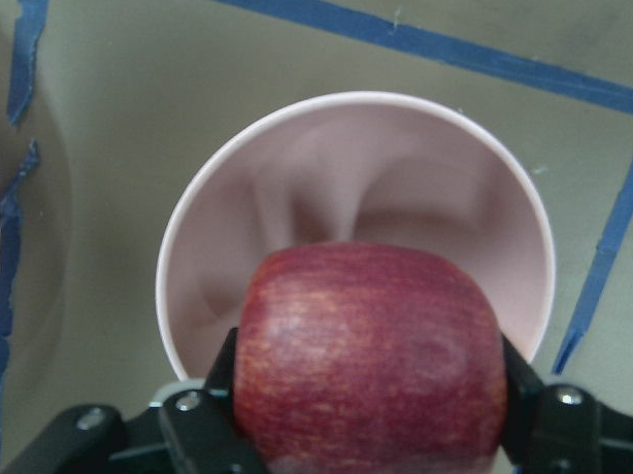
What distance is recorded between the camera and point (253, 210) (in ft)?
0.62

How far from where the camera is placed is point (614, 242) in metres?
0.21

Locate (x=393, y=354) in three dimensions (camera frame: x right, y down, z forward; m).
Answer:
(0.018, 0.027, 0.112)

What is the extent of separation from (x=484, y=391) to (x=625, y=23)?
0.16 m

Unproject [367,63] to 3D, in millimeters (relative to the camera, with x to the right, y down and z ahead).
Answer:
(19, -65, 180)

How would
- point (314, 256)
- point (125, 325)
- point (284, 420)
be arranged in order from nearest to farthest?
point (284, 420) → point (314, 256) → point (125, 325)

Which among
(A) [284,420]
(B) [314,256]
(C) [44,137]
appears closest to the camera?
(A) [284,420]

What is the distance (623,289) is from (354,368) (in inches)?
6.48

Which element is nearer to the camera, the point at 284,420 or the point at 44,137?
the point at 284,420

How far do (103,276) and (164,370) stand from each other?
0.05 metres

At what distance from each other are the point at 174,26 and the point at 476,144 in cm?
12.1

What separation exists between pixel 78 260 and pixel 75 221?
16 millimetres

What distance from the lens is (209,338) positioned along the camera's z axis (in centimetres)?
17.9

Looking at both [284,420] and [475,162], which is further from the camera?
[475,162]

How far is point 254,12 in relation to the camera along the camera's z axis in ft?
0.57

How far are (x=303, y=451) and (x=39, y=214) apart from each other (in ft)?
0.46

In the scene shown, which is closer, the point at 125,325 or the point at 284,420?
the point at 284,420

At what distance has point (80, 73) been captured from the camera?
17.4 centimetres

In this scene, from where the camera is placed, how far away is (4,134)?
177mm

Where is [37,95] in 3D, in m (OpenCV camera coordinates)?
(-0.100, -0.051, 0.175)

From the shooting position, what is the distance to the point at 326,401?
10.8 centimetres

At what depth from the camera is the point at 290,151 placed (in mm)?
188

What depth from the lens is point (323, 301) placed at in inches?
4.68
